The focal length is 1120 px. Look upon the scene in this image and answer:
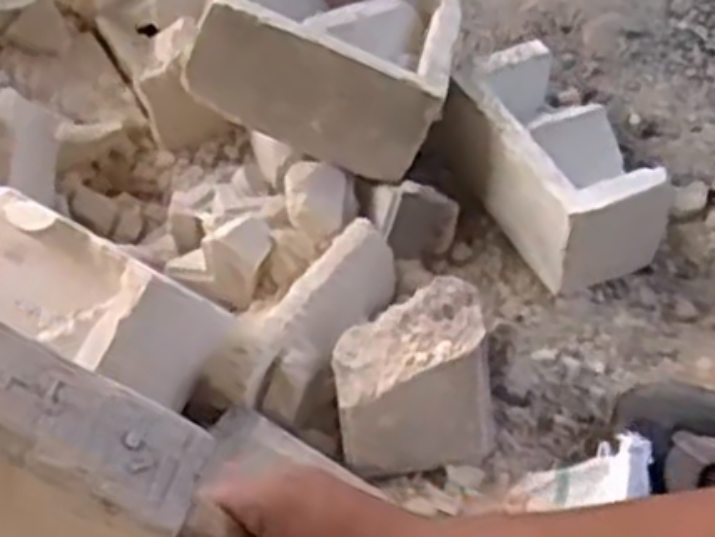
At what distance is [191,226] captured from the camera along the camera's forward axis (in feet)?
3.058

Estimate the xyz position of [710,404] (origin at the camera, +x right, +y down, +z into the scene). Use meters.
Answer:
(0.257, 0.097, 0.816)

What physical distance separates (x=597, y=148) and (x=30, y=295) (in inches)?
17.95

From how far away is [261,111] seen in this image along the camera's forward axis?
90.5 cm

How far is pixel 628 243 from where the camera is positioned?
946 millimetres

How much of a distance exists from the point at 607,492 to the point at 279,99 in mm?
389

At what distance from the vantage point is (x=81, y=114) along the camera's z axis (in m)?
1.075

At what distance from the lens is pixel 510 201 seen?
934mm

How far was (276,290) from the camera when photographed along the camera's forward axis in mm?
887

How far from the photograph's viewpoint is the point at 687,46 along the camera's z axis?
1111 mm

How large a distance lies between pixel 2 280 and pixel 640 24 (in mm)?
680

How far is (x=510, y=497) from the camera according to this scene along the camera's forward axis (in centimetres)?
80.1

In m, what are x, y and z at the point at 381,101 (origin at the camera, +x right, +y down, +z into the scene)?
(0.020, -0.134, 0.885)

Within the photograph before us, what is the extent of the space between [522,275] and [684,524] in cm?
51.3

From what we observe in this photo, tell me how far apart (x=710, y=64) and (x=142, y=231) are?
575mm

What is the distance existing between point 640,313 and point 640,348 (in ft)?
0.109

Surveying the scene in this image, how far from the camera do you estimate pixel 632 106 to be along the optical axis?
1034 millimetres

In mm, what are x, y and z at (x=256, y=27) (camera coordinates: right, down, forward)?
(-78, -188, 860)
